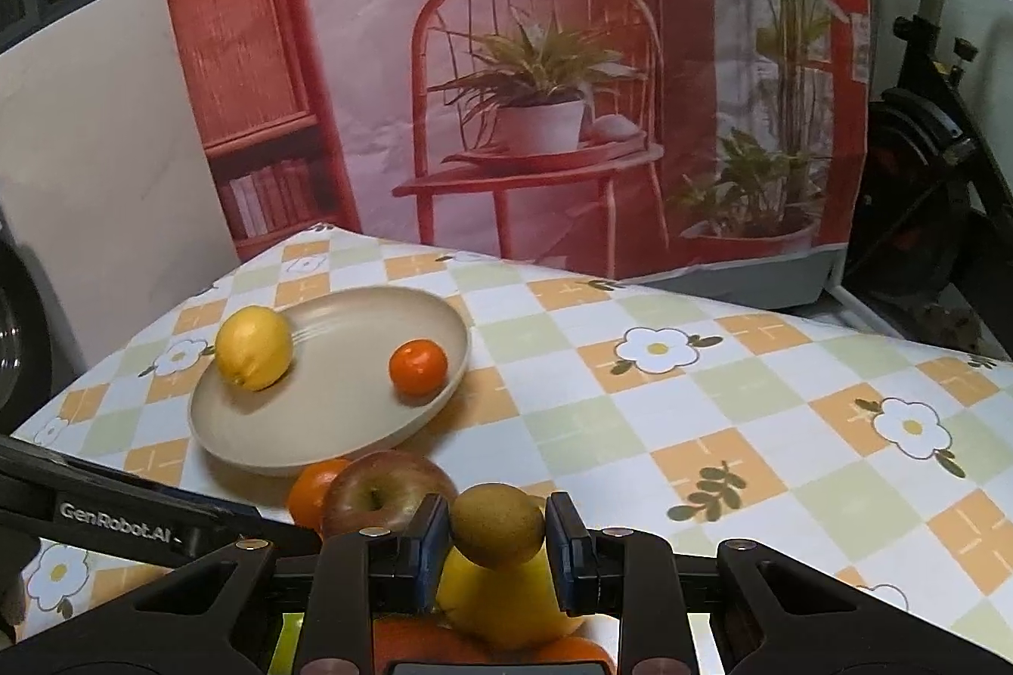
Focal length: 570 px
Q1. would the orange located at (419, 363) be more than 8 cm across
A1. Nope.

